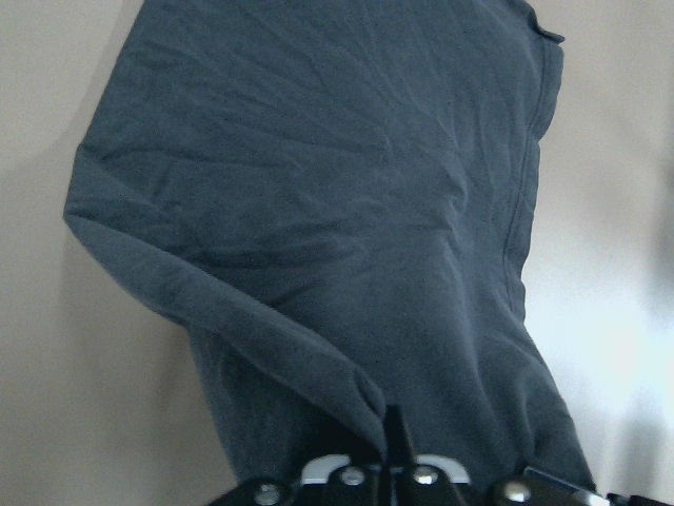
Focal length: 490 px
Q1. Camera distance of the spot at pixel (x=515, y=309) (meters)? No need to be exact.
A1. It's roughly 0.39m from the lens.

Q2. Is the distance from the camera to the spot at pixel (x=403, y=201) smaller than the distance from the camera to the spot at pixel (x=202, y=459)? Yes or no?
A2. No.

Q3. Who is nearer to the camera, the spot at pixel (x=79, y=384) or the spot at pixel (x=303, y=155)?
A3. The spot at pixel (x=79, y=384) is the nearer one.

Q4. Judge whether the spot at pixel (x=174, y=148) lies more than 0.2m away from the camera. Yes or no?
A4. Yes.

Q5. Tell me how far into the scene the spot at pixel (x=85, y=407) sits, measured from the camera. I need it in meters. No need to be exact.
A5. 0.24m from the camera.

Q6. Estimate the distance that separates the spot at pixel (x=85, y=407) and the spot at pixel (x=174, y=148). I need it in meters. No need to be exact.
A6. 0.14m

